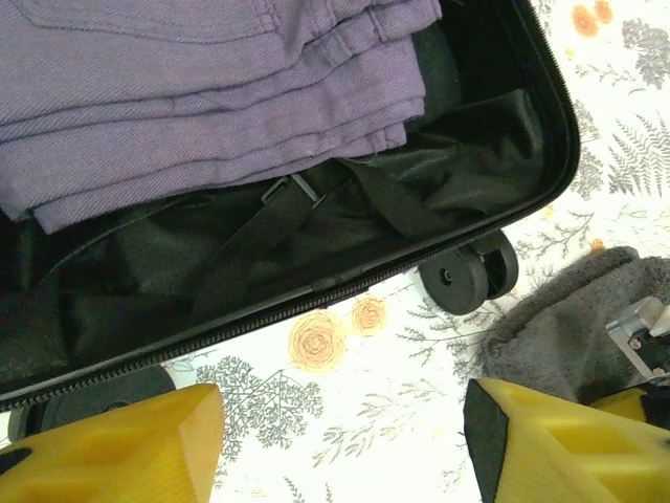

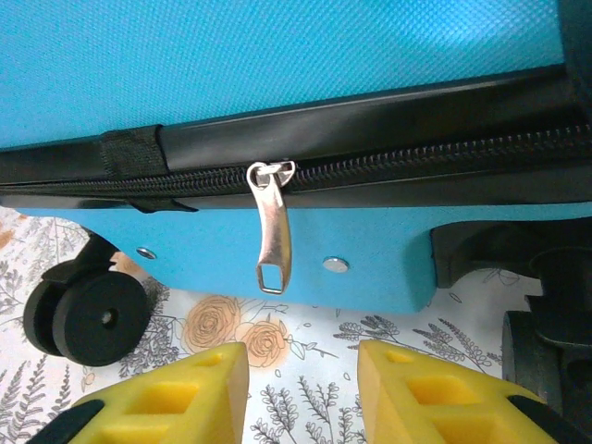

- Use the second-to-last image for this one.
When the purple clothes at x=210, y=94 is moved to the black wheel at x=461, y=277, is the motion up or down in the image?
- down
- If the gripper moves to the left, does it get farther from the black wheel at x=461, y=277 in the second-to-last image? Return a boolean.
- true
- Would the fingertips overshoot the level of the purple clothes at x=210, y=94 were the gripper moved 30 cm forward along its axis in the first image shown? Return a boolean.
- true
